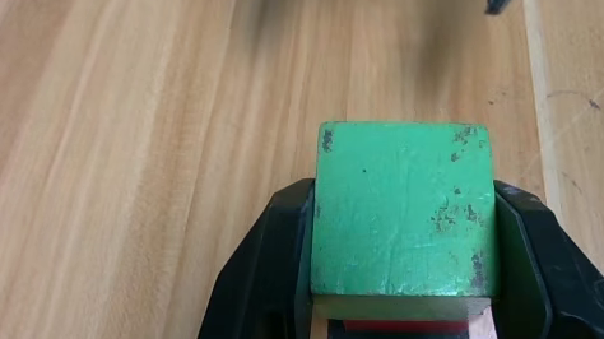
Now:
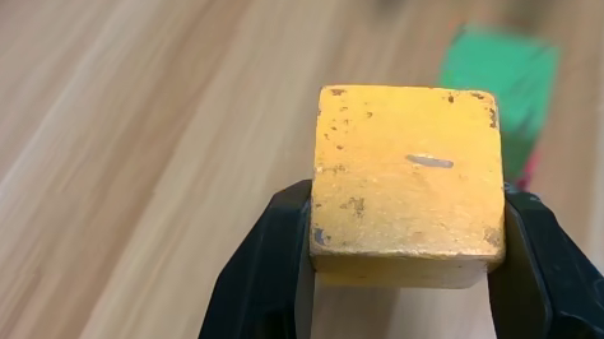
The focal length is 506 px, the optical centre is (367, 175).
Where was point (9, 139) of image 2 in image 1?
out of view
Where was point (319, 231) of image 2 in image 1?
moved
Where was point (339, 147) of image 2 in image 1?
moved
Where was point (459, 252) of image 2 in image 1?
moved
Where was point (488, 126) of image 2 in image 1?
moved
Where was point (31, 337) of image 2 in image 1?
out of view
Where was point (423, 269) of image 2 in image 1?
moved
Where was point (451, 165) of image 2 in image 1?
moved
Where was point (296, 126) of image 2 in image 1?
[133, 257]
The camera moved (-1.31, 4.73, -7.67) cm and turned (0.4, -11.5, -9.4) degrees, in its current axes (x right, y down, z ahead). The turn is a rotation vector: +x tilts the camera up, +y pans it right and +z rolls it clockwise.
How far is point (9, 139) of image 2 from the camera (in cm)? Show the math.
Same point in image 1: out of view, so can't triangulate
Estimated depth ≈ 29.6 cm
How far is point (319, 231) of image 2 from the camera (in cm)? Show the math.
Same point in image 1: it moved, so can't triangulate
Estimated depth ≈ 10.7 cm
